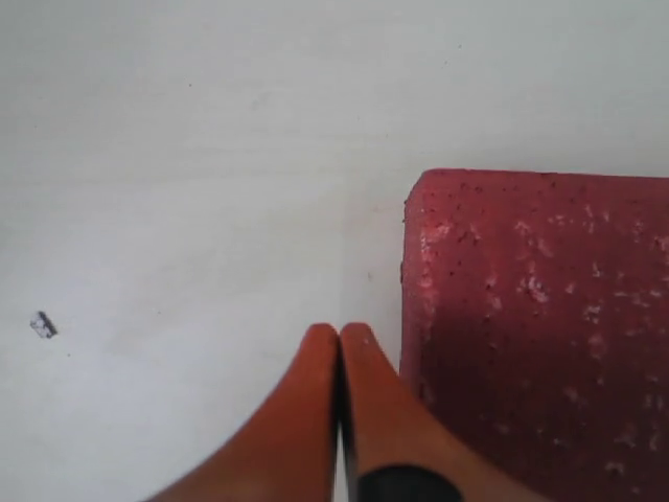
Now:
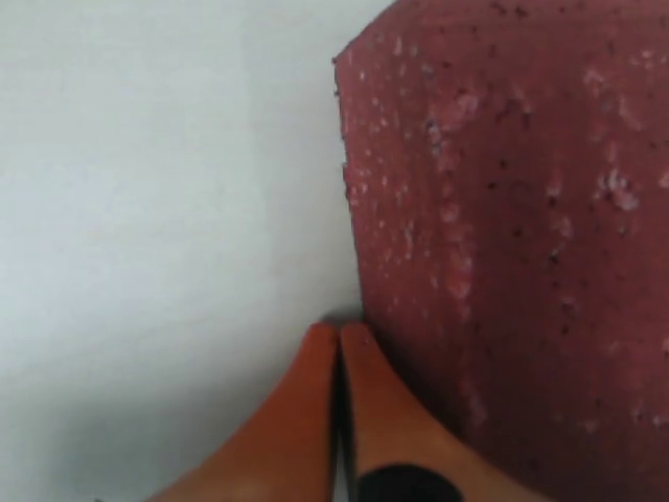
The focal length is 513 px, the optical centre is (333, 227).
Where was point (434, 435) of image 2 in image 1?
on the gripper
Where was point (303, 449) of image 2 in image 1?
on the gripper
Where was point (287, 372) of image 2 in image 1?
on the gripper
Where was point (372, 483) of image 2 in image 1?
on the gripper
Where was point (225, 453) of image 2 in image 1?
on the gripper
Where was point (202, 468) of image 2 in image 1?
on the gripper
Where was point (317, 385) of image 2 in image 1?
on the gripper
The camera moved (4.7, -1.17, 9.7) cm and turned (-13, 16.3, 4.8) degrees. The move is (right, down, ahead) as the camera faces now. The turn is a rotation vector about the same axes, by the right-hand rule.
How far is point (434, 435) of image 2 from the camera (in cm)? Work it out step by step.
In image 1: it moves with the camera, so can't triangulate
Depth by eye ≈ 7.3 cm
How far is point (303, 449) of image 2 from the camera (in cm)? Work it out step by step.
In image 1: it moves with the camera, so can't triangulate
Depth by eye ≈ 7.0 cm
